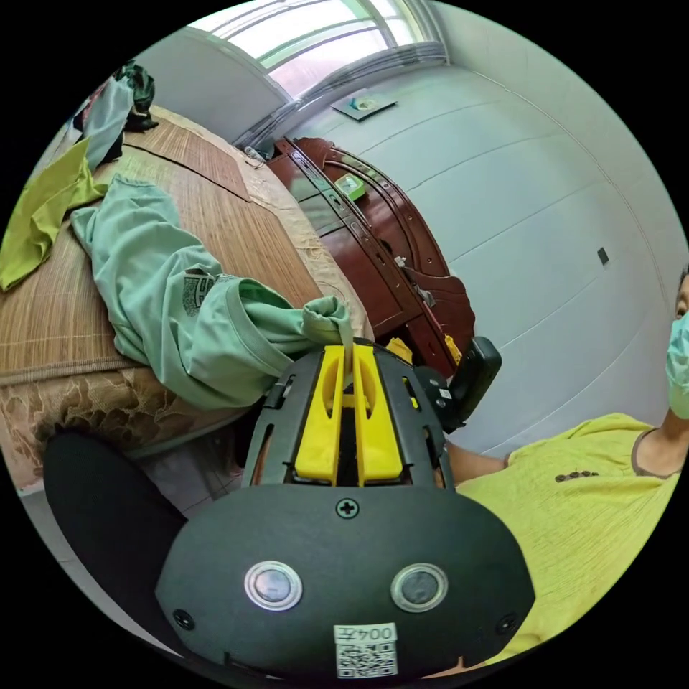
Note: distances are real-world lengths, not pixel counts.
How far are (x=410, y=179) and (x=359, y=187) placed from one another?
524 millimetres

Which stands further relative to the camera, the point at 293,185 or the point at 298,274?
the point at 293,185

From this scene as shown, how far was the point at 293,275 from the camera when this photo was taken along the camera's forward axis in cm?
82.9

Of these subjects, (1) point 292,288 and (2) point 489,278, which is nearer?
(1) point 292,288

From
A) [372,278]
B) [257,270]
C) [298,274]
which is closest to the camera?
[257,270]

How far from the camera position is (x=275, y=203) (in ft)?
3.67

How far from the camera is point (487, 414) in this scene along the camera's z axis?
4.545 ft

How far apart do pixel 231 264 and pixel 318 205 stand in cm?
122.7

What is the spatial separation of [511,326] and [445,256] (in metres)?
0.80

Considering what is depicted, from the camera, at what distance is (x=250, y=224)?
729mm

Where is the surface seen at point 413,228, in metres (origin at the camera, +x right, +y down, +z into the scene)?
(0.518, -0.973, 1.388)

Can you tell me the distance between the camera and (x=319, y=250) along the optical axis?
3.780 ft

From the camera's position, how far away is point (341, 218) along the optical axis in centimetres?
132.1

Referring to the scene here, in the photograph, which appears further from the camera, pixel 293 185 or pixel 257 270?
pixel 293 185

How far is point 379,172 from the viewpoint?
1.42m

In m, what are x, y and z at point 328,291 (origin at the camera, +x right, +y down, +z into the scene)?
(-0.108, -0.316, 1.034)

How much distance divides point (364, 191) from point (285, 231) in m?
0.95

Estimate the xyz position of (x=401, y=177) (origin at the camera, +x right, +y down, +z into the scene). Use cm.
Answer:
(50.0, -164.1, 145.4)

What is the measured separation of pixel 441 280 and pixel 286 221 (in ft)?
3.85

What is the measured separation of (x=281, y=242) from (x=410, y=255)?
3.182 ft

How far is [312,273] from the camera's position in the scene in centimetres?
103.5

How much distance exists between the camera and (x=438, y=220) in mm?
1418

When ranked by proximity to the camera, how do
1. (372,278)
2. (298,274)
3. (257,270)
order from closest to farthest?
(257,270) < (298,274) < (372,278)
